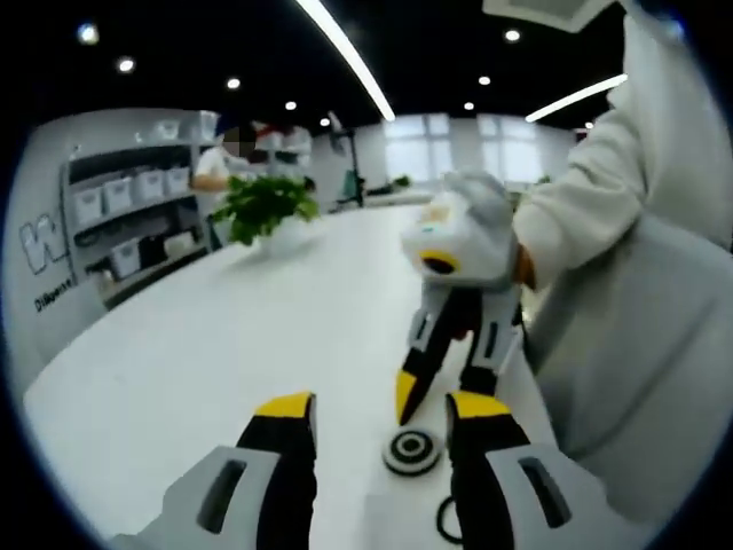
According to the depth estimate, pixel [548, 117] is 349.2 cm from the camera.
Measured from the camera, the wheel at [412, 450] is 14.1 cm away.
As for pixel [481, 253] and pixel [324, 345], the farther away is pixel [324, 345].
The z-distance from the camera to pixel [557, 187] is 18.8 cm.
